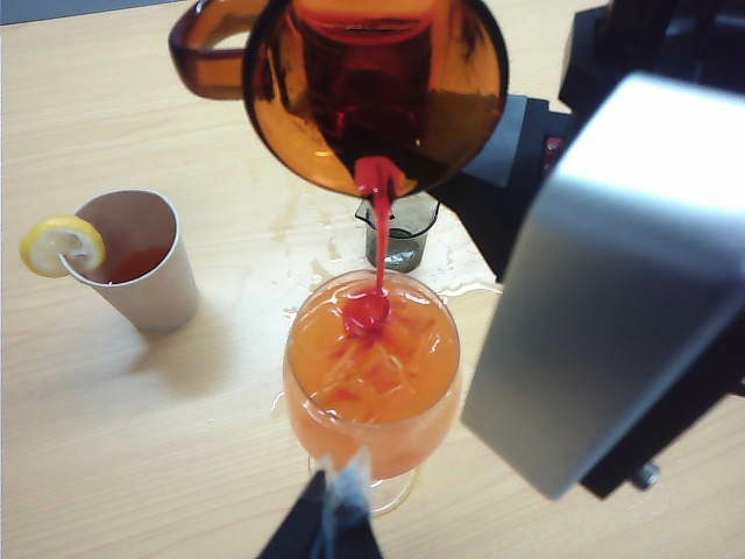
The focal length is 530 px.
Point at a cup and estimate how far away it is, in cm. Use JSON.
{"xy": [146, 278], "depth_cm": 32.7}
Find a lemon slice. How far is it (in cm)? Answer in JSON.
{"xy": [58, 235], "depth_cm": 32.7}
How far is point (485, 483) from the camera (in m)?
0.36
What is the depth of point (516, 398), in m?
0.08
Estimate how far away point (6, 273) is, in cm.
42.6
